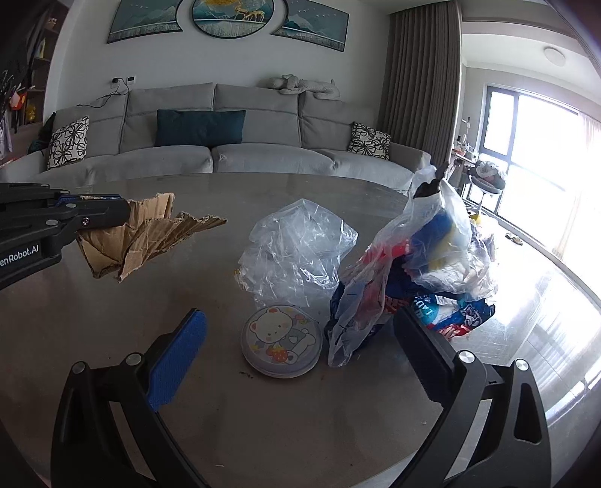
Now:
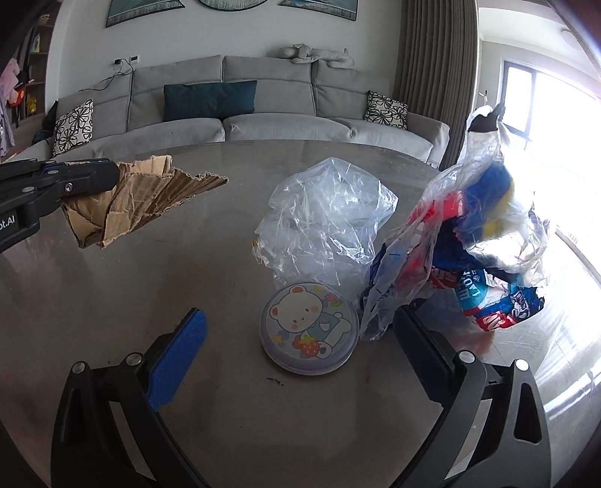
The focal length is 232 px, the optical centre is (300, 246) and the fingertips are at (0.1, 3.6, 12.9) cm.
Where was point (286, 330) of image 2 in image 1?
[262, 341]
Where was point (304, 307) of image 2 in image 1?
[277, 323]
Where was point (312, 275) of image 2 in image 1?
[286, 298]
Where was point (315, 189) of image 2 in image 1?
[288, 226]
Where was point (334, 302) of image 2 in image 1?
[302, 321]
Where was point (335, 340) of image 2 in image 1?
[301, 350]
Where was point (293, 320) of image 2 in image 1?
[267, 333]
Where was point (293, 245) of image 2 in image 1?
[271, 274]
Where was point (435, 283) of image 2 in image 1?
[389, 310]
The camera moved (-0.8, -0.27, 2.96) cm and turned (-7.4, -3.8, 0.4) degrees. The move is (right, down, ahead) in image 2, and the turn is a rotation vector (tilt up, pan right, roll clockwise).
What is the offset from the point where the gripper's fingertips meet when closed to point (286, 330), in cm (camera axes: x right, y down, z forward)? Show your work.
Match in image 1: (262, 341)
Lens distortion: too large to triangulate
Depth by eye ≈ 11.8 cm
Right of the camera ≈ -0.7 cm
Down from the camera ≈ 4.5 cm
From the fingertips = (right, down, depth) - fingertips = (-0.7, 4.5, 11.8) - (0.1, 3.6, 12.9) = (-0.8, 0.9, -1.1) cm
Between the fingers? yes
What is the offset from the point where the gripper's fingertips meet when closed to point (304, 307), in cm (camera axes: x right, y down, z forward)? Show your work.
Match in image 1: (277, 323)
Lens distortion: too large to triangulate
Depth by eye ≈ 12.8 cm
Right of the camera = (x - centre x) · depth / focal length = (304 - 300) · 12.8 / 232 = 0.2 cm
Down from the camera = (y - centre y) · depth / focal length = (307 - 246) · 12.8 / 232 = 3.4 cm
From the fingertips = (right, down, depth) - fingertips = (0.2, 3.4, 12.8) - (0.1, 3.6, 12.9) = (0.1, -0.2, -0.1) cm
Between the fingers? yes
